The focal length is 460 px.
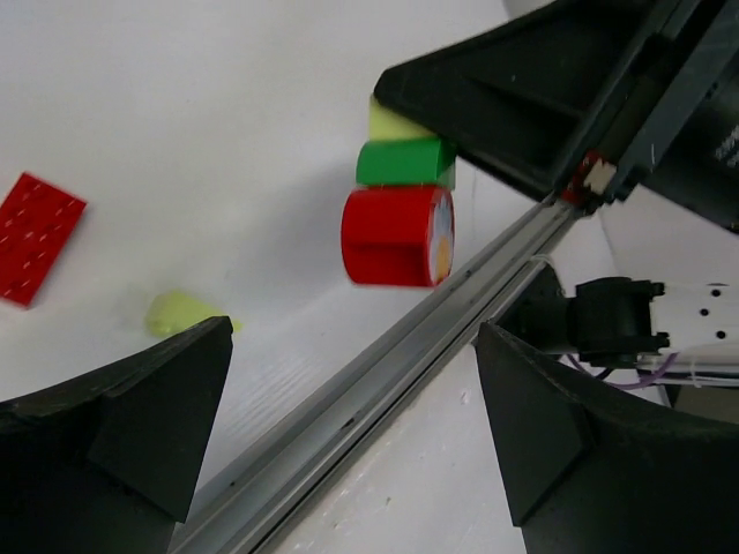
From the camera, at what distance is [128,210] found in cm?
27.5

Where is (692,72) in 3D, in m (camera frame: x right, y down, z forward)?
(0.096, -0.062, 0.134)

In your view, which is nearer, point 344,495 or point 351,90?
point 344,495

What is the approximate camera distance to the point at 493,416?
0.419 feet

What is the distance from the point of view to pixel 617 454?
6.5cm

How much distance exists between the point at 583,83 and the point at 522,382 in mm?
107

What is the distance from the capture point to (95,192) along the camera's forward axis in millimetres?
265

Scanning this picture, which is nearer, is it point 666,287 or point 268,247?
point 268,247

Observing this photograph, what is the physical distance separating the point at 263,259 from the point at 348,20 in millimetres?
251

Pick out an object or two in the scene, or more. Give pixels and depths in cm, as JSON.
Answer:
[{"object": "flat red brick", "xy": [35, 237], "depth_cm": 22.7}, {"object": "metal rail", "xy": [381, 369], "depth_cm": 39.8}]

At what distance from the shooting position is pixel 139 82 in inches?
11.40

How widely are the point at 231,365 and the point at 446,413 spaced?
21.7 cm

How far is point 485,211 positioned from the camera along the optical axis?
0.53 metres

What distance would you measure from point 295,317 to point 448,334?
18.8 centimetres

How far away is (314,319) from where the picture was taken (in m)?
0.35

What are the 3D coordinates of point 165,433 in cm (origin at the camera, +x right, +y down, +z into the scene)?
(-4.7, 3.5, 10.5)

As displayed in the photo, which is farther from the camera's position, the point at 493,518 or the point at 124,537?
the point at 493,518

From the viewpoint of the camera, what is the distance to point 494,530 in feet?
1.52
